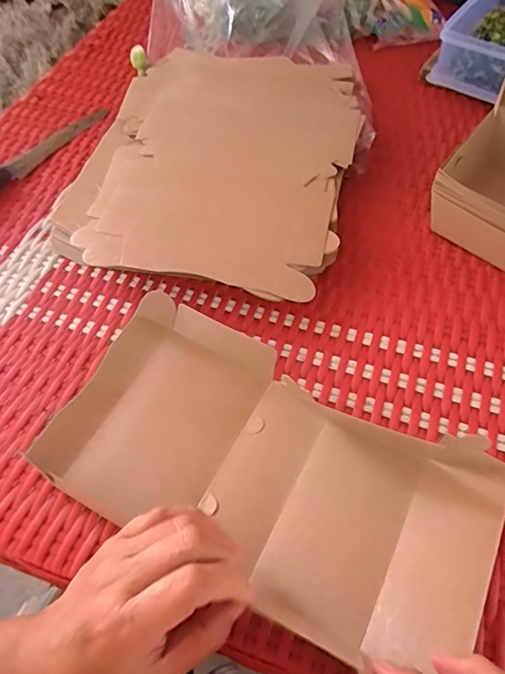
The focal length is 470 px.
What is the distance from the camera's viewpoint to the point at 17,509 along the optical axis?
30.8 cm

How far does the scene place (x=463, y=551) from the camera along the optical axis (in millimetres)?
263

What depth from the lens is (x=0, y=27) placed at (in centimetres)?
149.3

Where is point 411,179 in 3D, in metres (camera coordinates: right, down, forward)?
(0.163, -0.161, 0.481)

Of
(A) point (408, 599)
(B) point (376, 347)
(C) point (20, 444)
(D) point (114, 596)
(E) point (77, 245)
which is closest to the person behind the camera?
(D) point (114, 596)

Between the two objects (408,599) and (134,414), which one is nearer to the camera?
(408,599)

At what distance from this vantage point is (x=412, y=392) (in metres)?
0.349

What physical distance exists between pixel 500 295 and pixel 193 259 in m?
0.258

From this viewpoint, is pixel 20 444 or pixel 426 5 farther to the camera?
pixel 426 5

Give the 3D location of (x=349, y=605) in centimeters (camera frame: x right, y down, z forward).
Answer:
(5.4, 15.0, 26.3)

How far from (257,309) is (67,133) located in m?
0.339

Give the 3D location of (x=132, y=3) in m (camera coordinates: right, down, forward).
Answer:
(-0.187, -0.520, 0.734)

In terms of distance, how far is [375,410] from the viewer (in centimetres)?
34.2

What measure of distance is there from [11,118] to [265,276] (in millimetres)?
409

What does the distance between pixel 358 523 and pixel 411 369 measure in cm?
12.6

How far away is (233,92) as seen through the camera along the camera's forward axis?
537 millimetres

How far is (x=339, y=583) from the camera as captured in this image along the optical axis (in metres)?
0.273

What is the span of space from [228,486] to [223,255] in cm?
18.8

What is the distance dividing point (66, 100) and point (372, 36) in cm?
40.7

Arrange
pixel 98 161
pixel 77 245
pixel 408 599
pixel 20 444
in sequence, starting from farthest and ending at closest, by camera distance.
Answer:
pixel 98 161 > pixel 77 245 > pixel 20 444 > pixel 408 599

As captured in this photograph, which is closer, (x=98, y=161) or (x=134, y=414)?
(x=134, y=414)

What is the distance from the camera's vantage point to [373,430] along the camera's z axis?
32.3 centimetres

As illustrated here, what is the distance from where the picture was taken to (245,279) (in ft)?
1.260
